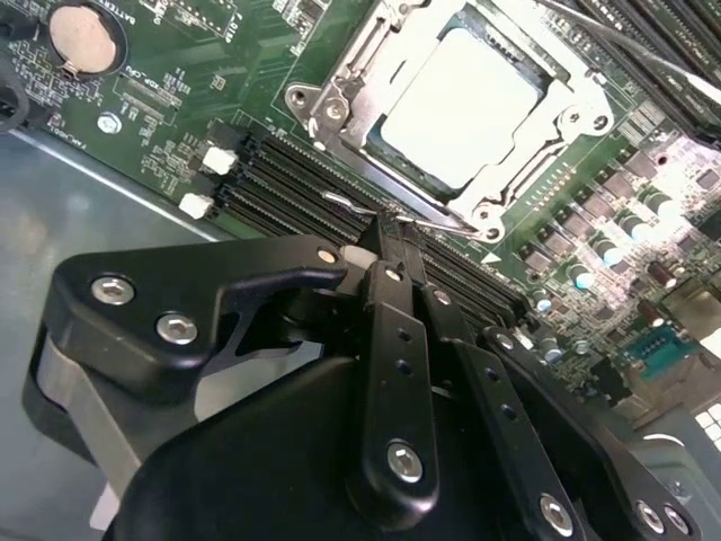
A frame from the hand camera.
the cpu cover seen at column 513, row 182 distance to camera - 0.168 m
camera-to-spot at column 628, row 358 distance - 0.224 m
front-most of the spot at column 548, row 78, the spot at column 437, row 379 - The spot at column 437, row 379
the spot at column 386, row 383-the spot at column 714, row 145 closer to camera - The spot at column 386, row 383
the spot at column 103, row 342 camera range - 0.065 m
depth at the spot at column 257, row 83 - 0.154 m
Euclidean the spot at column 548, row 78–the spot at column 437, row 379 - 0.111 m
